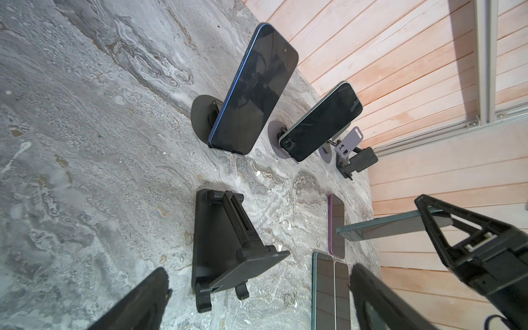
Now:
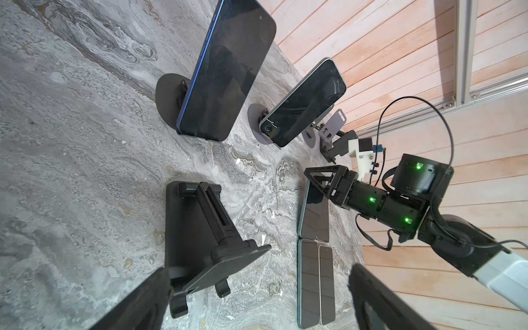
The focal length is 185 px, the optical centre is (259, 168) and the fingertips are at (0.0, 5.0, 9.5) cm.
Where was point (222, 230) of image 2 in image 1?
[245, 234]
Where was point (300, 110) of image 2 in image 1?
[317, 127]
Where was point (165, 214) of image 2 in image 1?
[194, 217]
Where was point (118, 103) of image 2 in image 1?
[162, 120]
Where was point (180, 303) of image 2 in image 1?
[205, 300]
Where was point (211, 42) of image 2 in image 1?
[243, 71]
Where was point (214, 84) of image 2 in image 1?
[243, 104]
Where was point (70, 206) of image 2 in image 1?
[122, 205]
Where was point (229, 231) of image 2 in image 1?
[252, 236]
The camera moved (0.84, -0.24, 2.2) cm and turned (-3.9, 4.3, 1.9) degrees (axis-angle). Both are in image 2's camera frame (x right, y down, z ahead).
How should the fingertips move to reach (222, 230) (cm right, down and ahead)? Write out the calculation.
In image 1: (245, 234)
Lens distortion: small, but non-square pixels can throw off triangulation
Depth ~ 17.7 cm
Right of the camera ~ -3.5 cm
Down from the camera ~ 5.5 cm
From the fingertips = (right, down, depth) - fingertips = (-3.5, 5.5, 17.7) - (0.0, 5.0, 9.5) = (-3.5, 0.5, 8.2) cm
Would the fingertips close on that exact spot? no
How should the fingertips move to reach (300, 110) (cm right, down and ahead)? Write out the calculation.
In image 1: (317, 127)
Lens distortion: small
Corrected for the turn = (317, 127) rotated by (3.9, -4.3, -1.9) degrees = (301, 113)
Parallax in y = 113 - 110 = 3 px, too small to triangulate
Depth ~ 29.5 cm
Right of the camera ~ 6.5 cm
Down from the camera ~ -8.7 cm
From the fingertips = (right, down, depth) - fingertips = (6.5, -8.7, 29.5) - (0.0, 5.0, 9.5) = (6.5, -13.7, 20.0) cm
Would the fingertips close on that exact spot? no
